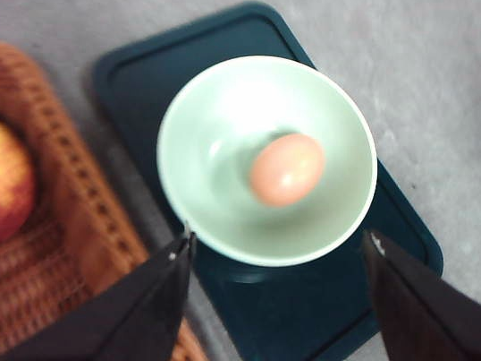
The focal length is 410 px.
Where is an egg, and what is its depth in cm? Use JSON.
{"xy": [288, 168], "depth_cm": 27.7}
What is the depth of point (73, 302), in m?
0.24
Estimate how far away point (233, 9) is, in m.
0.35
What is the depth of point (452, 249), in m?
0.32
